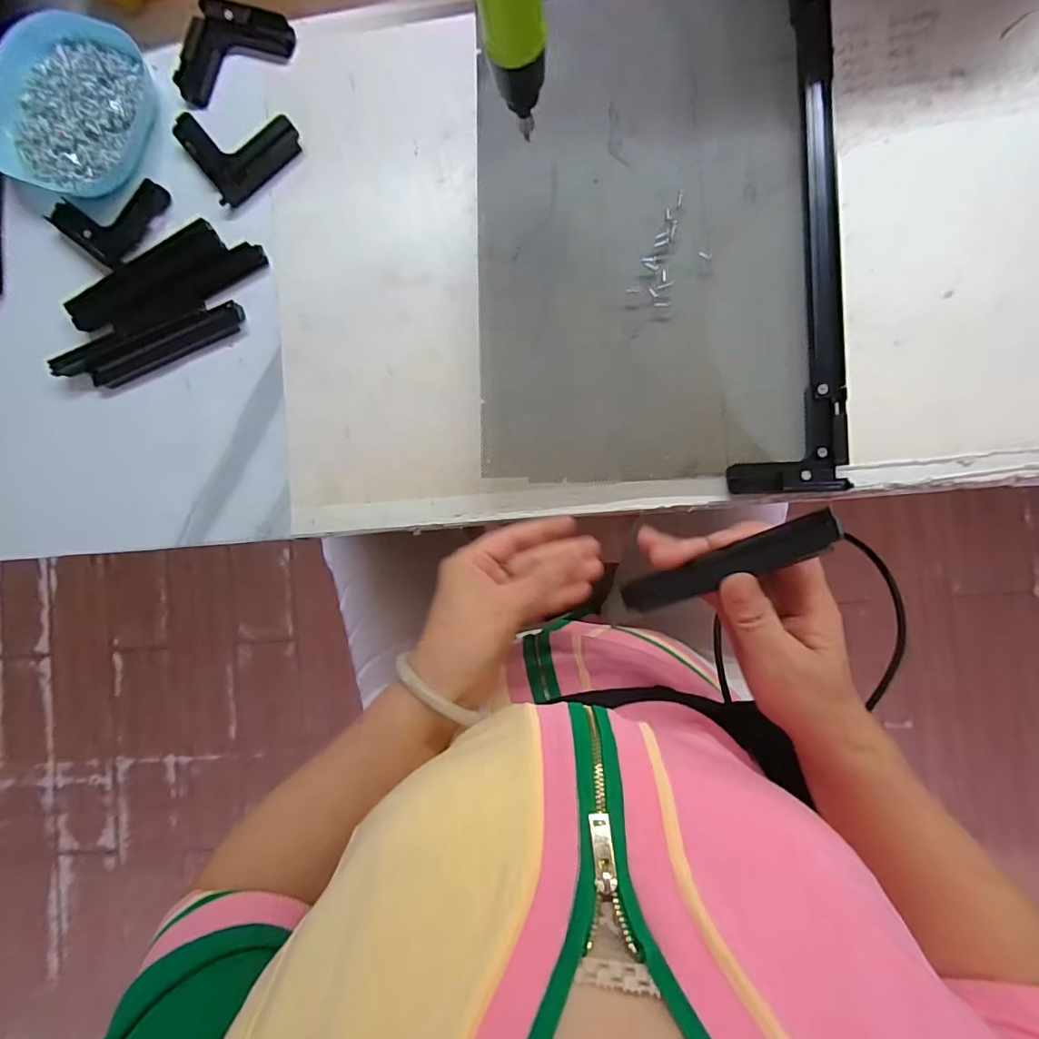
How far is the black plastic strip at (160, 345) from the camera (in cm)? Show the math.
Endpoints: (91, 379), (243, 310)
True size ≈ 12.6 cm
Apparent size = √((243 - 91)² + (379 - 310)²) = 167 px
Focal length ≈ 510 px
Depth = focal length · true size / apparent size = 510 · 12.6 / 167 = 38.5 cm
